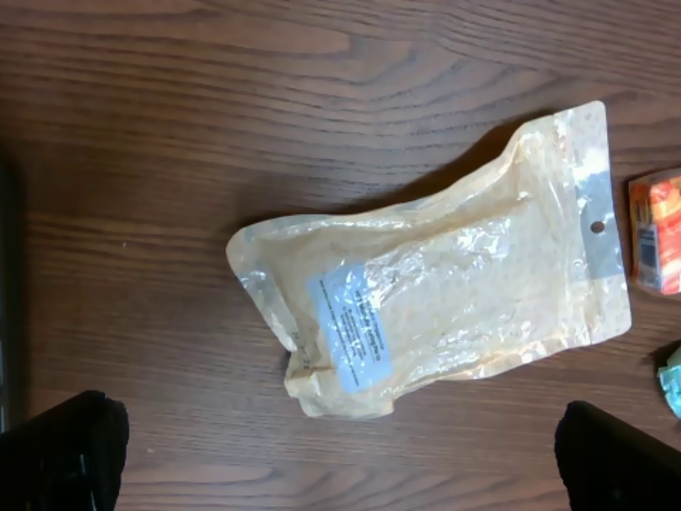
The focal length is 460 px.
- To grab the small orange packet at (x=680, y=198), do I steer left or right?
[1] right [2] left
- [1]
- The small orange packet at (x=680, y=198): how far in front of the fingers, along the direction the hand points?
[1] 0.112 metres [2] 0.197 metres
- [2]
